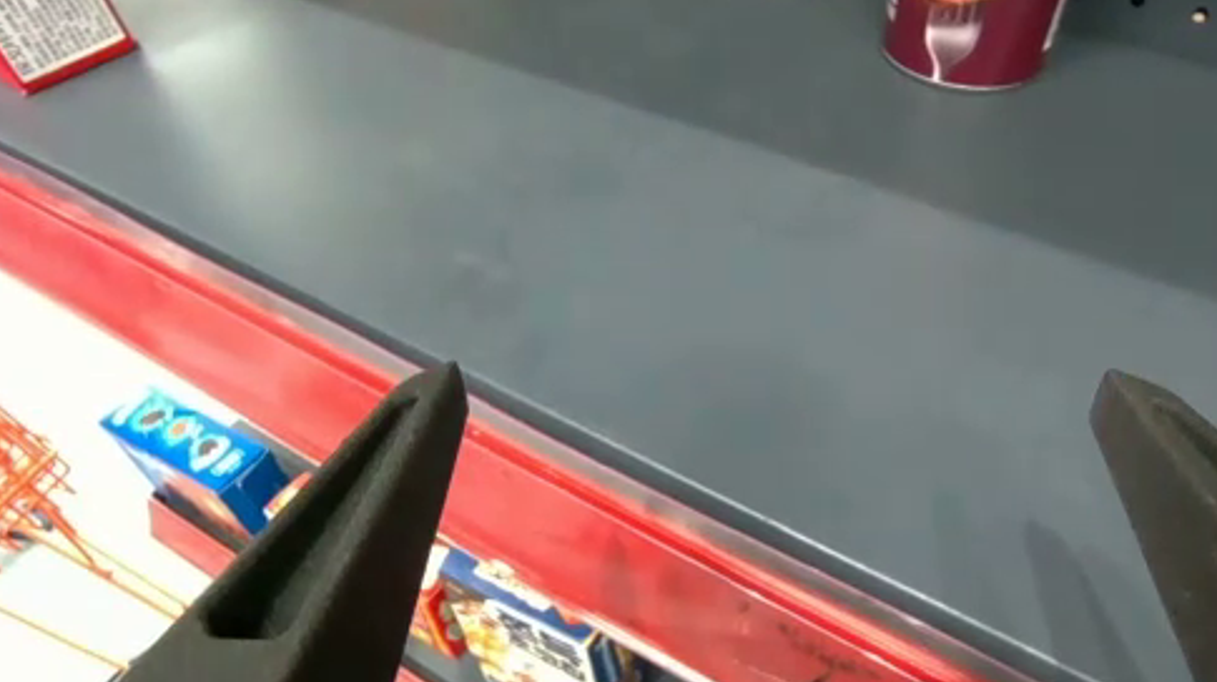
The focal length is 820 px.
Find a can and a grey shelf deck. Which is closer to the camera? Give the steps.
Can: pixel (972, 16), depth ≈ 30.4 cm
Grey shelf deck: pixel (799, 269), depth ≈ 23.9 cm
Depths: 23.9 < 30.4
Answer: grey shelf deck
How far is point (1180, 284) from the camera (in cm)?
23.7
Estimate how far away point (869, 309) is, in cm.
22.8
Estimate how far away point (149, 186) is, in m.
0.258
